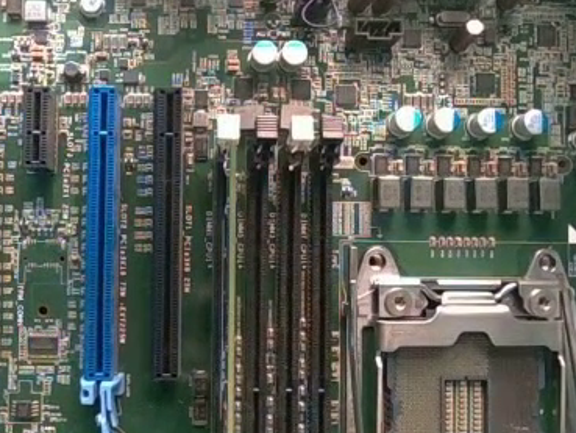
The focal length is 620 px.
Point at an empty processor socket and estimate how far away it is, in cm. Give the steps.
Pixel: (465, 393)
Endpoints: (374, 398), (566, 389)
Size in the image = sqrt((566 - 374)^2 + (398 - 389)^2) = 192 px
Actual size: about 6.2 cm
Depth = focal length * actual size / size in the image = 620 * 6.2 / 192 = 20.0 cm
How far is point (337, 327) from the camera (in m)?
0.198
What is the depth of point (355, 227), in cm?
20.0
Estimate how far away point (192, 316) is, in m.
0.198
